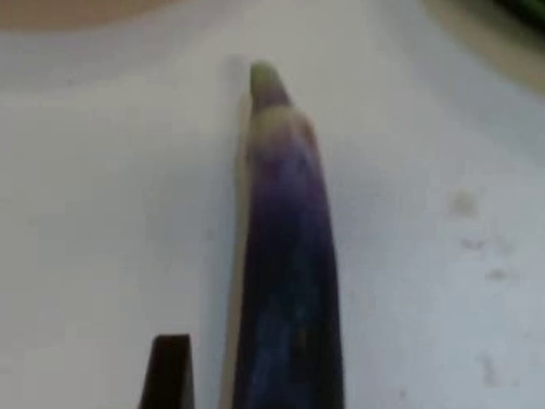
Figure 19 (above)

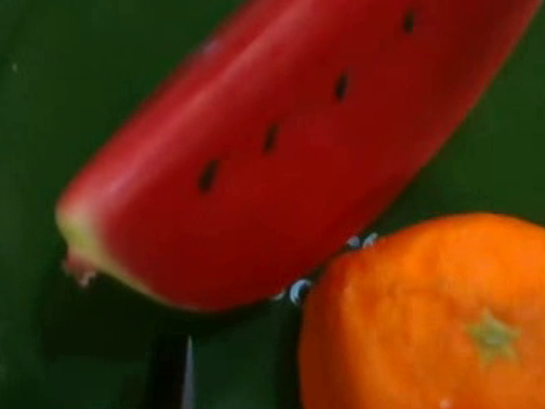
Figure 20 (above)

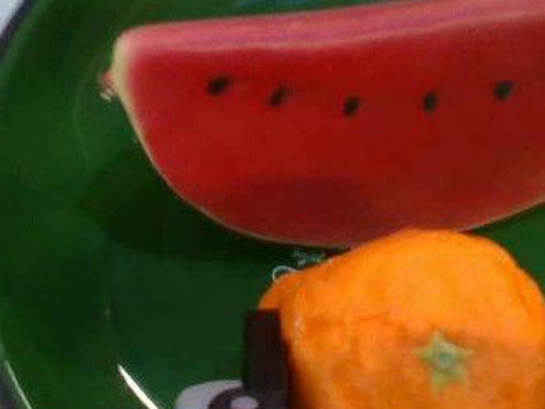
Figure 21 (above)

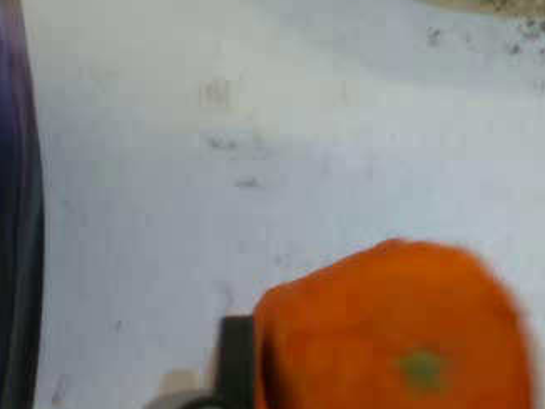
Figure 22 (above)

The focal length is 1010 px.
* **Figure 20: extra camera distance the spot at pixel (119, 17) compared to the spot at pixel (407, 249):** 6 cm.
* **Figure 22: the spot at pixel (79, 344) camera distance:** 26 cm.
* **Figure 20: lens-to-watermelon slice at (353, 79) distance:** 18 cm.
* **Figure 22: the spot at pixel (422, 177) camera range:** 27 cm.
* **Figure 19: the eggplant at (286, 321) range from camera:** 31 cm.
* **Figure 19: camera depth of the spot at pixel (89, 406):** 34 cm.
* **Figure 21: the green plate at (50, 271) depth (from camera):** 28 cm.
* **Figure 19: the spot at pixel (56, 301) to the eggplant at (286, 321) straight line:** 9 cm.
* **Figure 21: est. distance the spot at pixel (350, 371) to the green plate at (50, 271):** 14 cm.
